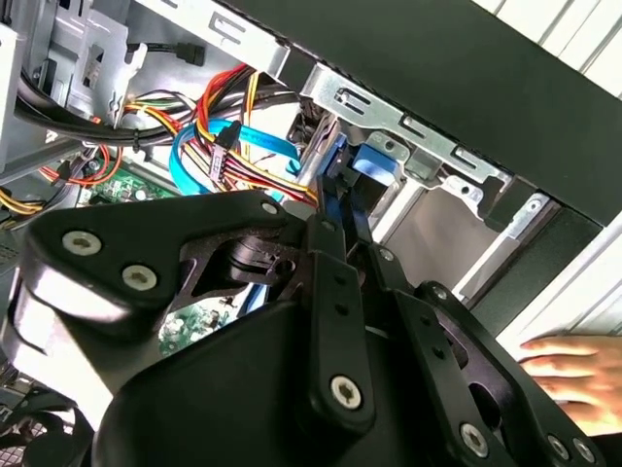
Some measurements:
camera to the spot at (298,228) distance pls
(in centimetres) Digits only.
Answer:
12.1
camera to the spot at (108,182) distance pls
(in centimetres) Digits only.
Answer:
31.4
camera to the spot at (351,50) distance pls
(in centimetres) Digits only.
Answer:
12.2
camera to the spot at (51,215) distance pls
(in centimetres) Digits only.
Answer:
7.1
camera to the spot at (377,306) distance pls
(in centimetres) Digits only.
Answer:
10.7
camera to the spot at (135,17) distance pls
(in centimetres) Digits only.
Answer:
26.9
